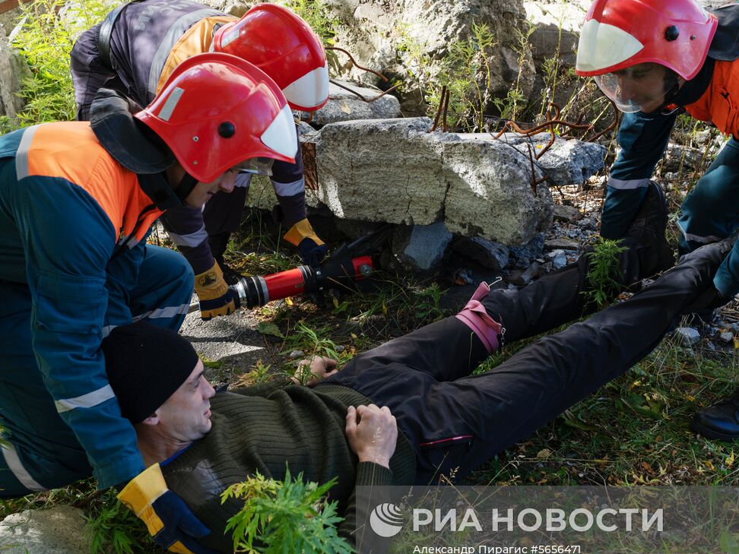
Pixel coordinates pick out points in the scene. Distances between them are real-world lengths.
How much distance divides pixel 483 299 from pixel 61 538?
1961 mm

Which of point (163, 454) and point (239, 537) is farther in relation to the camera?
point (163, 454)

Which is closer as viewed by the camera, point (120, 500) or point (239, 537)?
point (239, 537)

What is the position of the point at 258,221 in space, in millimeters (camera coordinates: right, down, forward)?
(-774, -383, 4751)

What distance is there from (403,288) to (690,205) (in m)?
1.57

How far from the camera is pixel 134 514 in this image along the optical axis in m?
2.30

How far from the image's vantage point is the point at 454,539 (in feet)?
7.79

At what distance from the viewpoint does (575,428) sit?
2.99 meters

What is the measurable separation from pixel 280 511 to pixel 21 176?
1.25 meters

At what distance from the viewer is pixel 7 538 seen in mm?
2191

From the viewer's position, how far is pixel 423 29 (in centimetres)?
488

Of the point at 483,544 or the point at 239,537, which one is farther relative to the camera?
the point at 483,544

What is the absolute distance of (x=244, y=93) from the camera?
2175 millimetres

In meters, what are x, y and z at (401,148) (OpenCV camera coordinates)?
(0.17, -0.70, 3.79)

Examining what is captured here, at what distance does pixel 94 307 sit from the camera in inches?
78.9

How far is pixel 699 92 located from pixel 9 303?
2699mm

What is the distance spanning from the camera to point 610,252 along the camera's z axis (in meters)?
3.06

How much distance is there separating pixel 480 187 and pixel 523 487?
5.08 ft

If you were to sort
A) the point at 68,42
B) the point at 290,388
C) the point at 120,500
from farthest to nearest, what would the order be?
the point at 68,42 > the point at 290,388 > the point at 120,500

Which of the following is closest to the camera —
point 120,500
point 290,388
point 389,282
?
point 120,500

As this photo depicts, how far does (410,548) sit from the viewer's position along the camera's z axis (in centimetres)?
217

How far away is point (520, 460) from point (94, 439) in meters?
1.68

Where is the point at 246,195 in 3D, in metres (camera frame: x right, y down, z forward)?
(-0.78, -0.51, 4.35)
